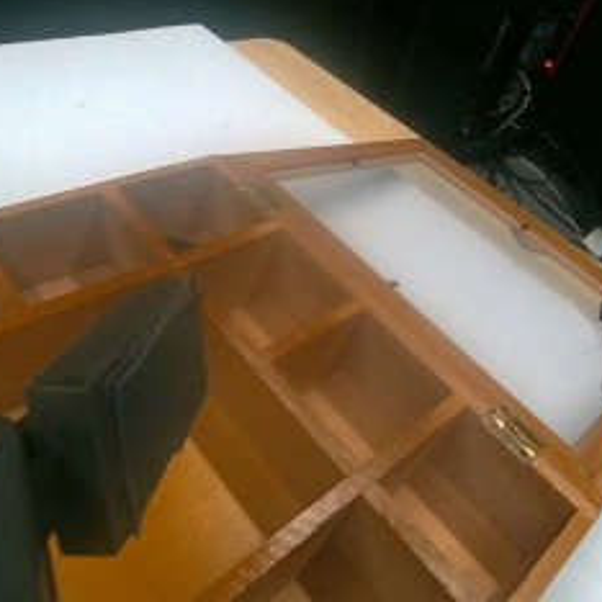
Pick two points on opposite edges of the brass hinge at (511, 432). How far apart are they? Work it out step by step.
Physical size: about 2.5 cm
Edge pixels: (490, 413), (537, 457)
Apparent size = sqrt((537 - 490)^2 + (457 - 413)^2) = 64 px
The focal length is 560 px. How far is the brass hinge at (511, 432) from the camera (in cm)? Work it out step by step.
Distance from the camera = focal length * physical size / apparent size = 560 * 2.5 / 64 = 21.9 cm
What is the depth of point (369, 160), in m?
0.39
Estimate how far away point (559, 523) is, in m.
0.22
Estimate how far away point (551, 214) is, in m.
1.79
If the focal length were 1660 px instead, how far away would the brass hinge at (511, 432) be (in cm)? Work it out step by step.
Distance from the camera = focal length * physical size / apparent size = 1660 * 2.5 / 64 = 64.8 cm
